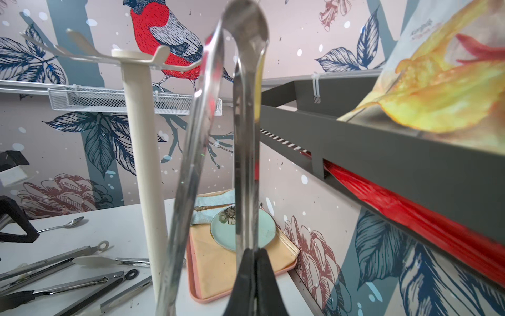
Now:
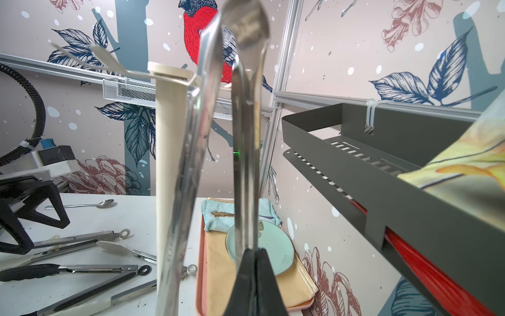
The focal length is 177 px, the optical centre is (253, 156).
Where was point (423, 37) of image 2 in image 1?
[348, 16]
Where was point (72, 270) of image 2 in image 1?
[49, 292]
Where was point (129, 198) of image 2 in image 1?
[101, 212]
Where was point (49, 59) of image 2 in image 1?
out of view
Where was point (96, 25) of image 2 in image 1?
[27, 30]
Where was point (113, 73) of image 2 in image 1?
[58, 82]
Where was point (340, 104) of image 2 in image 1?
[292, 81]
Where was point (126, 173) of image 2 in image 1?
[93, 188]
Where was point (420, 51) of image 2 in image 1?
[348, 28]
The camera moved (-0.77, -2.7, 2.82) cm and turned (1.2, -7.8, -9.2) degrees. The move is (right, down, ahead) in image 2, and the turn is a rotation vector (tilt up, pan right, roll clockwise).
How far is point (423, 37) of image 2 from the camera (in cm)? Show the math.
Same point in image 1: (348, 16)
Lens distortion: small, but non-square pixels can throw off triangulation
Depth by eye: about 26.3 cm
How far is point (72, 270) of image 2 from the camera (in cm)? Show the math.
Same point in image 1: (49, 292)
Lens distortion: small, but non-square pixels can throw off triangulation
Depth by eye: about 37.3 cm
